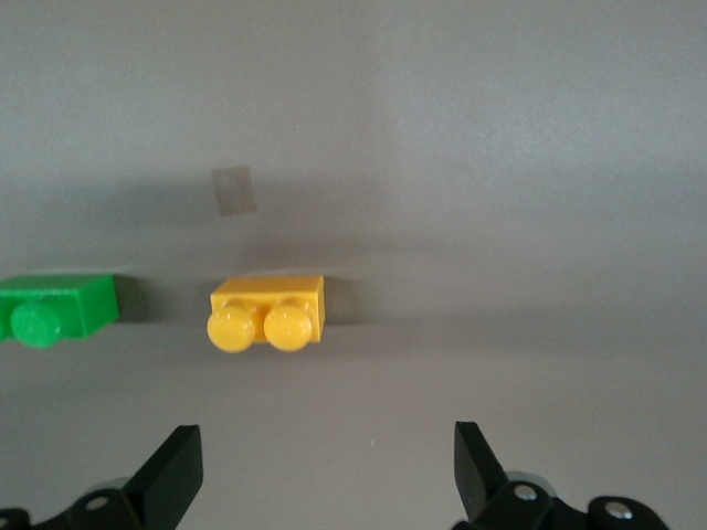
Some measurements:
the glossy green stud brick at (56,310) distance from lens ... 9.3 in
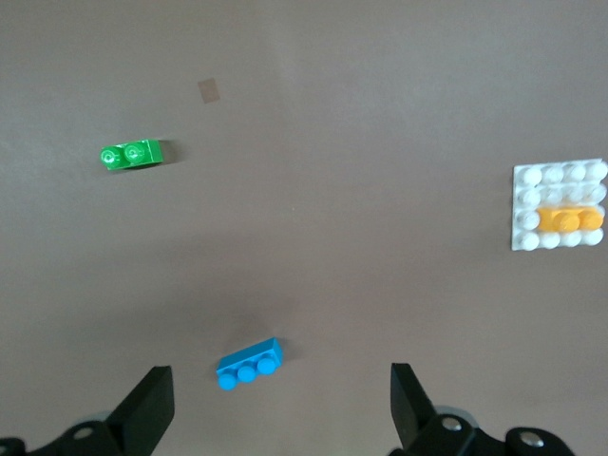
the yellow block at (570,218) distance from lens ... 19.4 in
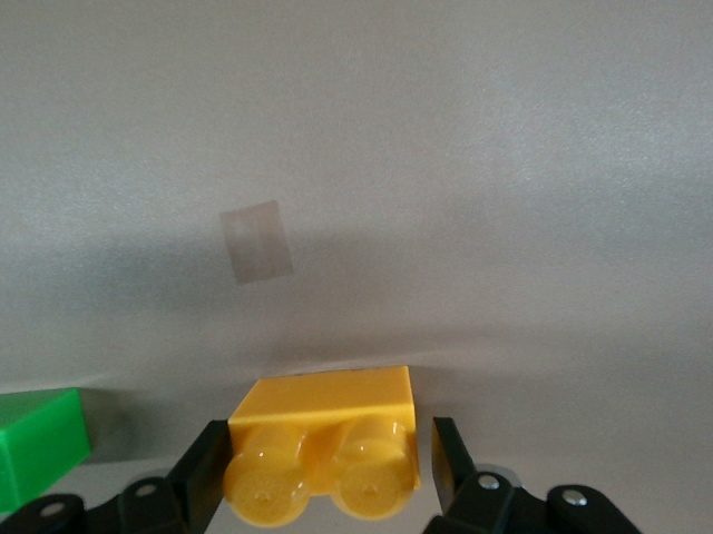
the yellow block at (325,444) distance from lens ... 5.6 in
